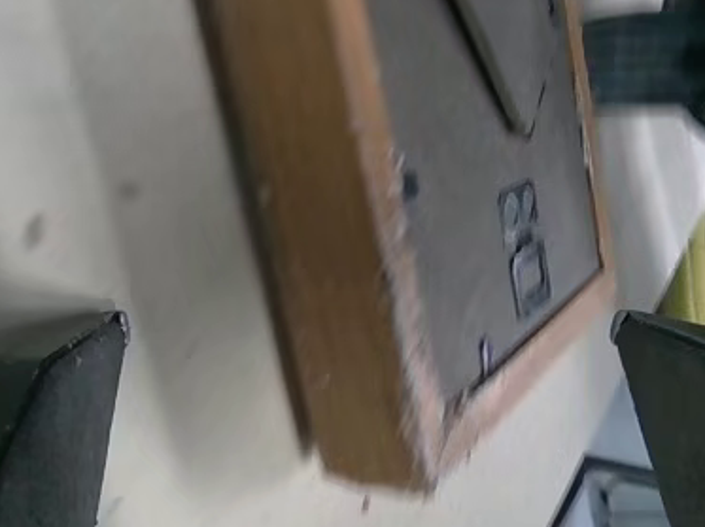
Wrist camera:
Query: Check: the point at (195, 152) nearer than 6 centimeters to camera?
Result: No
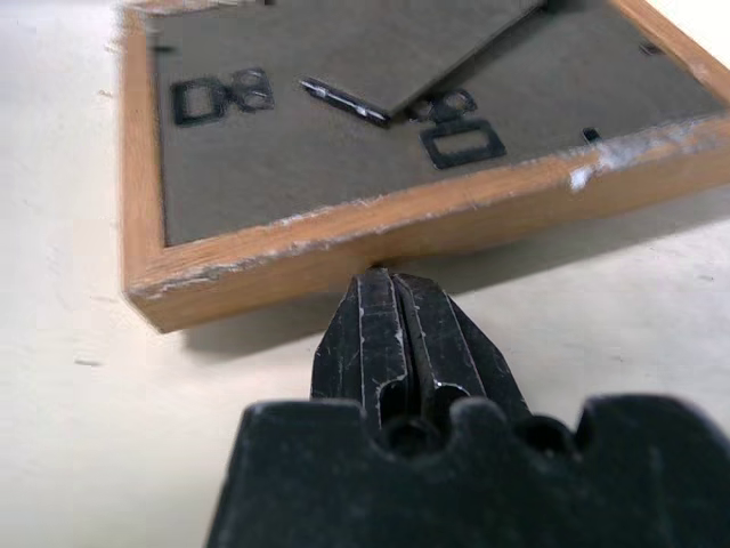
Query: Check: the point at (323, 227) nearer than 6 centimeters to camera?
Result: No
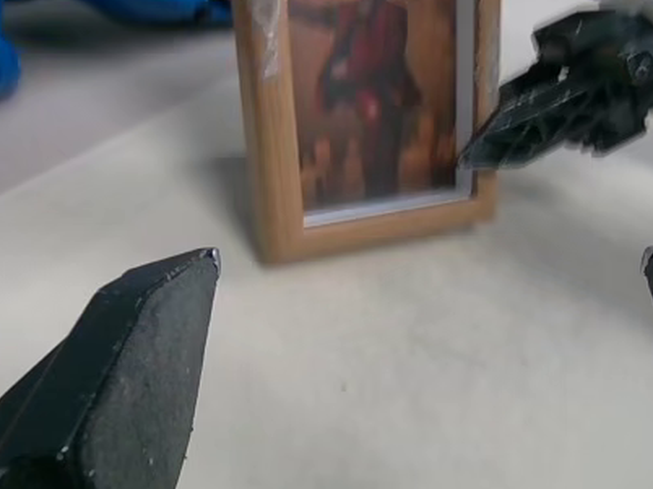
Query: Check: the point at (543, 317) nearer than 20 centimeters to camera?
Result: No
